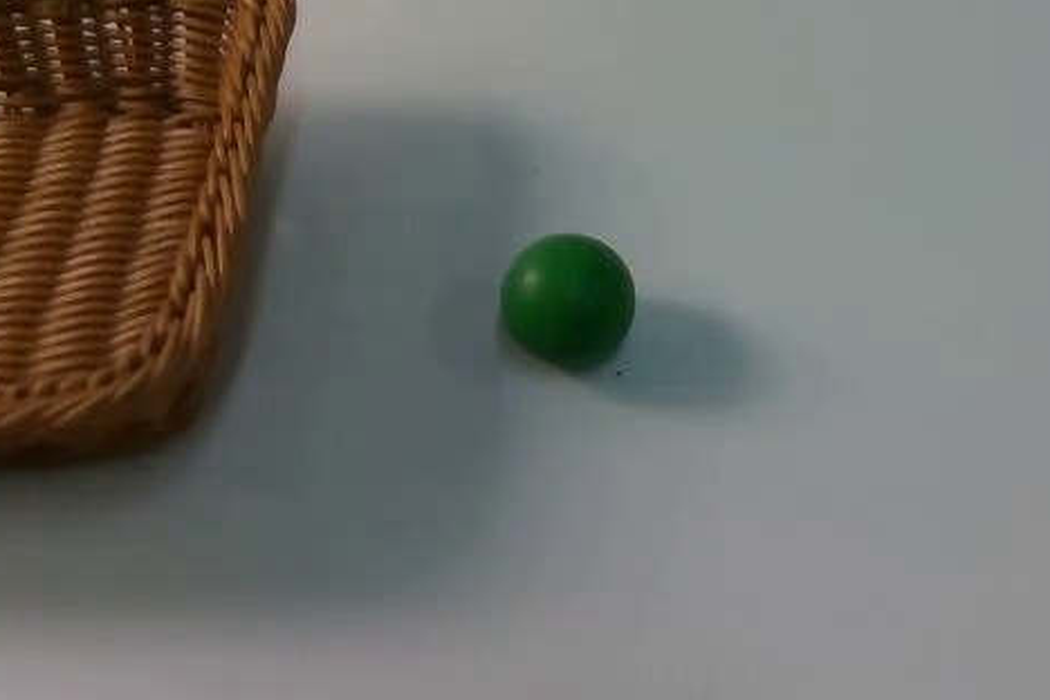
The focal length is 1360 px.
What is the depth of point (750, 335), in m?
0.466
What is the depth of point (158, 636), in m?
0.397
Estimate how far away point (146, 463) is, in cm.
43.3
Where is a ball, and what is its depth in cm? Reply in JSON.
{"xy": [568, 299], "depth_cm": 43.1}
